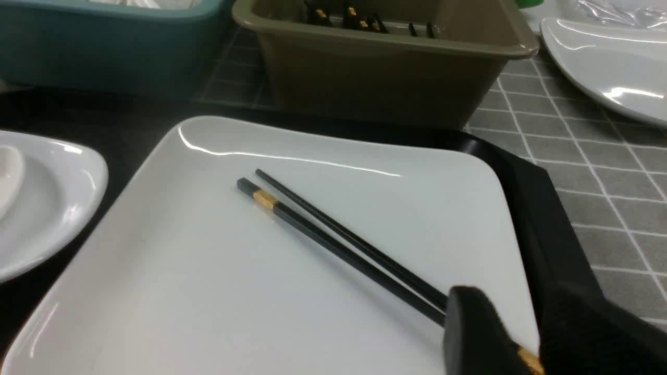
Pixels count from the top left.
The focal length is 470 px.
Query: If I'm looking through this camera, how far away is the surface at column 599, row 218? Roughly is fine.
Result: ~34 cm
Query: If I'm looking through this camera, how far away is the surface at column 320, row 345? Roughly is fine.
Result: ~24 cm
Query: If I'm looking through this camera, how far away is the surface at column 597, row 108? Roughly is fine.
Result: ~47 cm
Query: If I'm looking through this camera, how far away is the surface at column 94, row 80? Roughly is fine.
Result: ~40 cm
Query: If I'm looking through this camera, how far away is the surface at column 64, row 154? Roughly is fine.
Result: ~30 cm
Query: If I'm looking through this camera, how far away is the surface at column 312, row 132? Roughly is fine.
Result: ~38 cm
